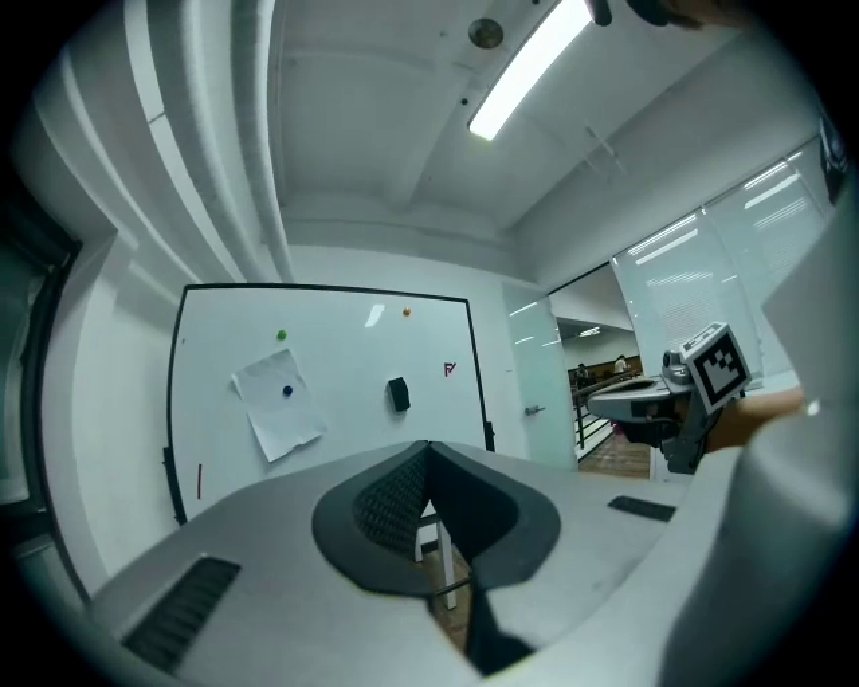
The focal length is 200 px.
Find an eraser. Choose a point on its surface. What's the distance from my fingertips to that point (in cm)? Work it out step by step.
Where the fingertips would meet: at (442, 437), depth: about 11.0 cm
Eraser: at (397, 395), depth: about 68.4 cm
Ahead = object depth - fingertip depth = 68.4 - 11.0 = 57.4 cm
Right of the fingertips: about -11.4 cm
Down from the fingertips: about 12.4 cm
Straight-line distance = sqrt(ahead^2 + right^2 + down^2) = sqrt(57.4^2 + (-11.4)^2 + 12.4^2) = 59.8 cm
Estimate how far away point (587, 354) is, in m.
2.489
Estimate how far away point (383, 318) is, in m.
0.764
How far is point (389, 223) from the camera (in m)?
1.965
